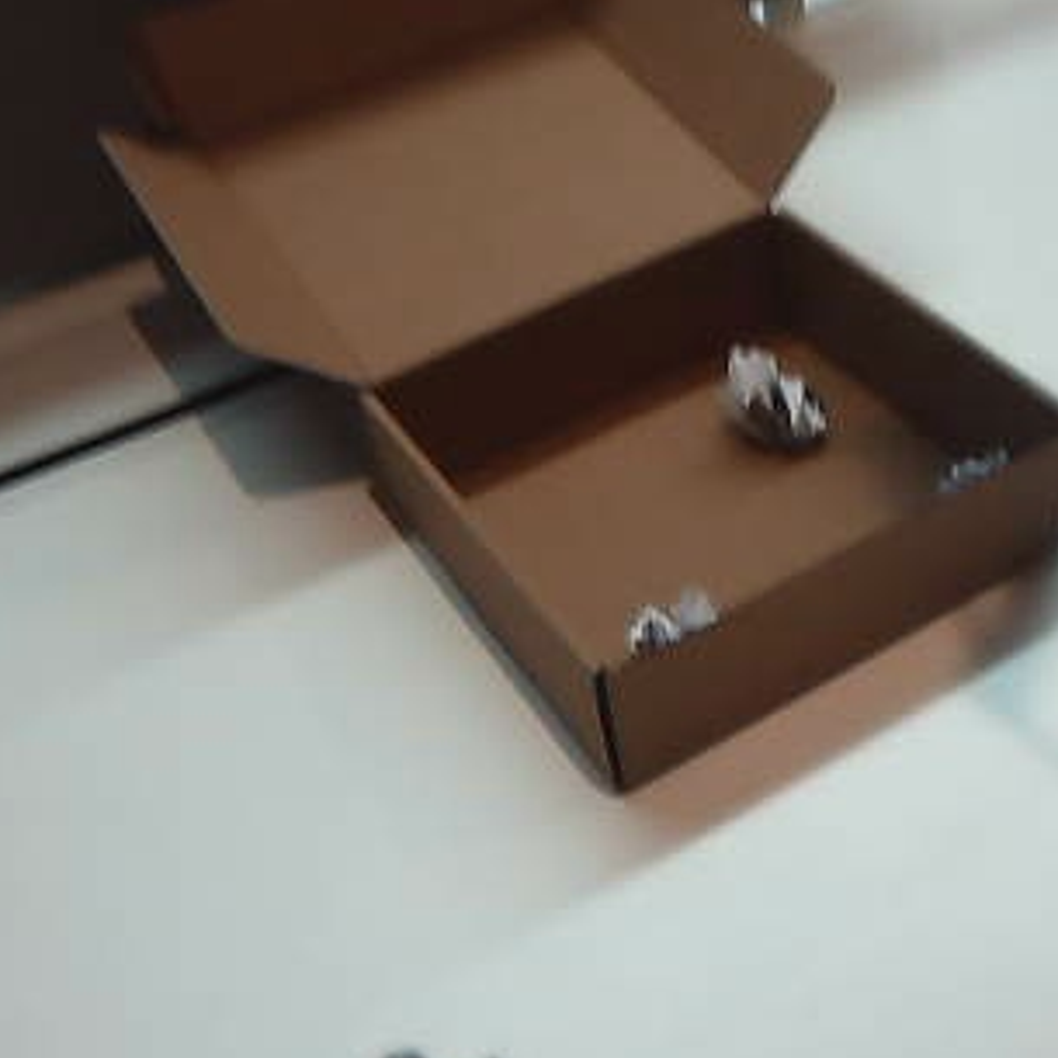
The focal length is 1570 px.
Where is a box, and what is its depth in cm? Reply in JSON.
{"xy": [466, 171], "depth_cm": 70.4}
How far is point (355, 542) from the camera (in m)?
0.645
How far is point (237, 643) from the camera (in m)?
0.612
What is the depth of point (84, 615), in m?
0.632
